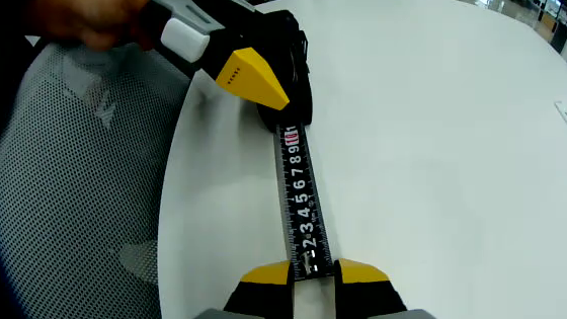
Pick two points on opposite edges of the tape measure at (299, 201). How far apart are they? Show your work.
True size ≈ 2.3 cm
Edges: (281, 205), (318, 197)
Apparent size = √((318 − 281)² + (205 − 197)²) = 38 px
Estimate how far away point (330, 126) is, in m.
0.179
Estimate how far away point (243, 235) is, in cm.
13.8
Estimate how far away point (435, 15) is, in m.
0.311
